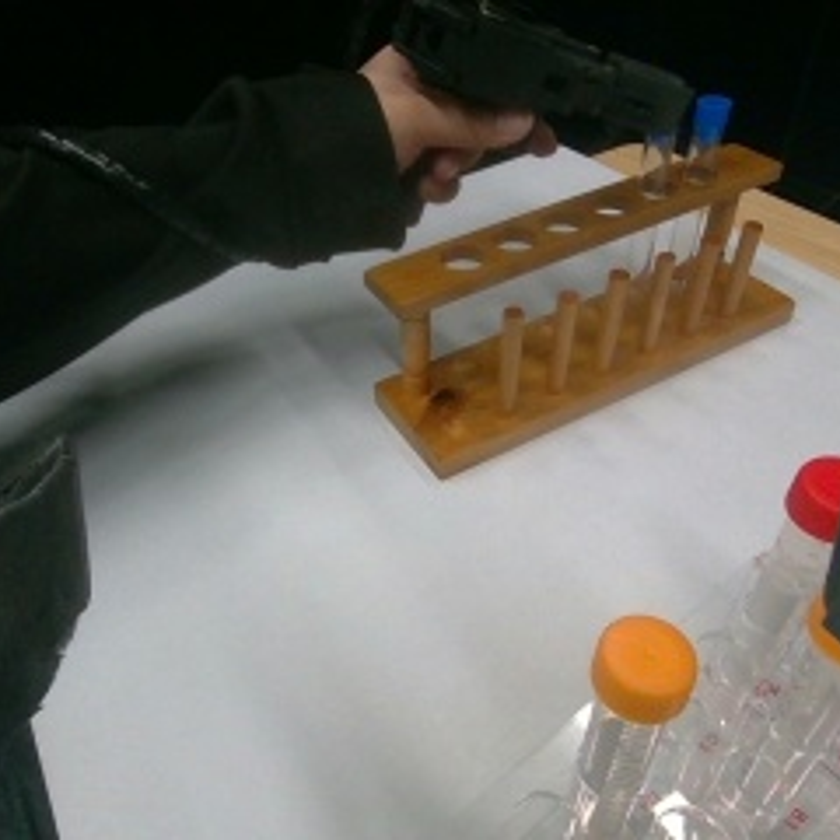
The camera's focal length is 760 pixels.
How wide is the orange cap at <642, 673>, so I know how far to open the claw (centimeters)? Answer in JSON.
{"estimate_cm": 2.1}
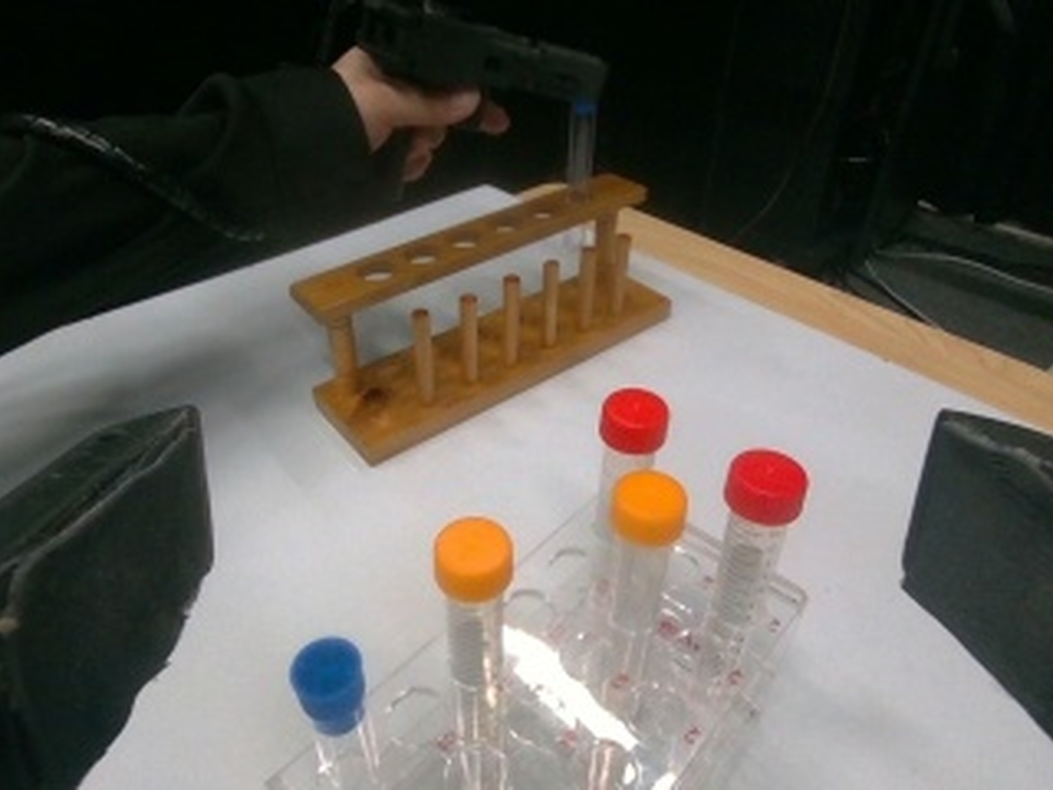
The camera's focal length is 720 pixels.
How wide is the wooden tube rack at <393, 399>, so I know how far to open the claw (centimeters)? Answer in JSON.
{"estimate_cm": 10.5}
